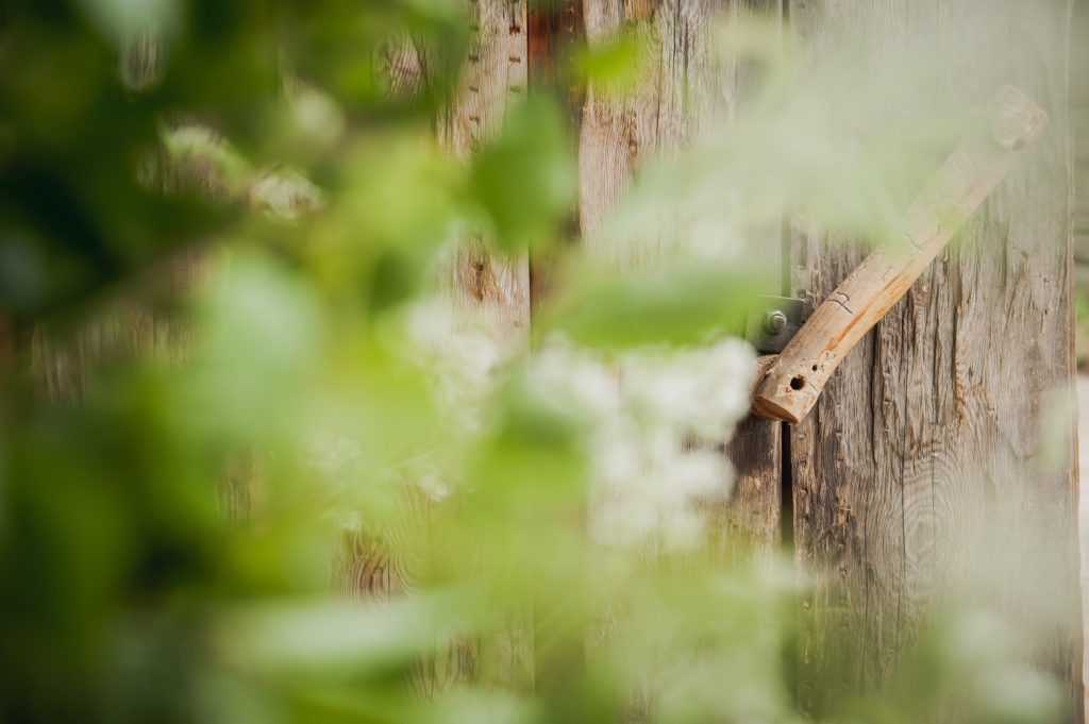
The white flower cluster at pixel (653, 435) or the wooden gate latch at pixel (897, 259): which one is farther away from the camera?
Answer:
The wooden gate latch.
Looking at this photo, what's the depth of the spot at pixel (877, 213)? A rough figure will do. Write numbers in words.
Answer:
Sixteen centimetres.
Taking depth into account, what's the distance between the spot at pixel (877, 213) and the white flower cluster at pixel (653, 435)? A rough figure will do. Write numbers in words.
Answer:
Fourteen centimetres.
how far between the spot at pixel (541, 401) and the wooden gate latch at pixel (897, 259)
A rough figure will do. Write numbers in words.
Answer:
Forty-two centimetres.
